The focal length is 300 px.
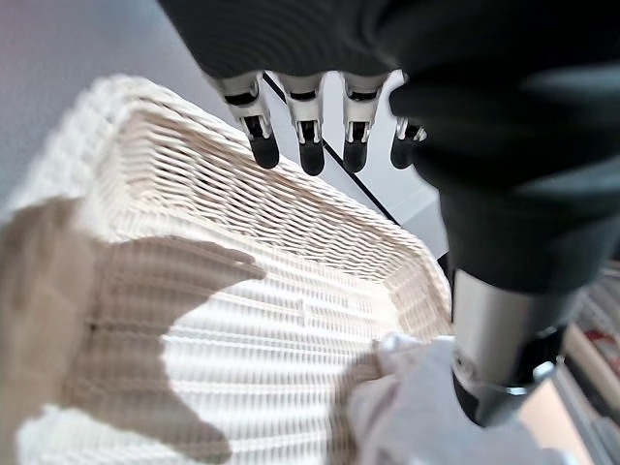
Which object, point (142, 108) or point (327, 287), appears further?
point (327, 287)

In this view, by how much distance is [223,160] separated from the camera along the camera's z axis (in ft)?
0.725

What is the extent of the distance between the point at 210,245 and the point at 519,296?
0.717ft

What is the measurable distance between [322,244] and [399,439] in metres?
0.175

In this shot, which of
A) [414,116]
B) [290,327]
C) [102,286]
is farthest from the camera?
[290,327]

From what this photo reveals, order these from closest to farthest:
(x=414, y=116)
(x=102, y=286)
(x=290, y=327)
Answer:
(x=414, y=116) → (x=102, y=286) → (x=290, y=327)

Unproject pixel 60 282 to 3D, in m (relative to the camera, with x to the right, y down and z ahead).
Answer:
(-0.123, 0.016, 0.146)

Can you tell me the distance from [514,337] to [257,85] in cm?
11.5

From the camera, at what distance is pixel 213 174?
22.6 cm

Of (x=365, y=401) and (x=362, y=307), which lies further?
(x=362, y=307)

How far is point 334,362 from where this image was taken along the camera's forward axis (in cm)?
27.0

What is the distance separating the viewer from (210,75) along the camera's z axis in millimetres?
83

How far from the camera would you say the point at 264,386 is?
0.219 m

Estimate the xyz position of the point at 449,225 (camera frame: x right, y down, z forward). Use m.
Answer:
(0.029, -0.005, 0.066)

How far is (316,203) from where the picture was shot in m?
0.271

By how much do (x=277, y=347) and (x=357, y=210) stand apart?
146mm

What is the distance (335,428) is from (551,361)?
20.5 cm

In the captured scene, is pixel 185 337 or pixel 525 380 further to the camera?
pixel 185 337

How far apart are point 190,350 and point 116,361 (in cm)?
4.1

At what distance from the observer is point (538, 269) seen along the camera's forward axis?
0.192ft

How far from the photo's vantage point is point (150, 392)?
6.78 inches

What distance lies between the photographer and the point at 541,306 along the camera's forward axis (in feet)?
0.208

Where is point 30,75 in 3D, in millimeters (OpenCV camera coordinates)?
(-187, -114, 196)
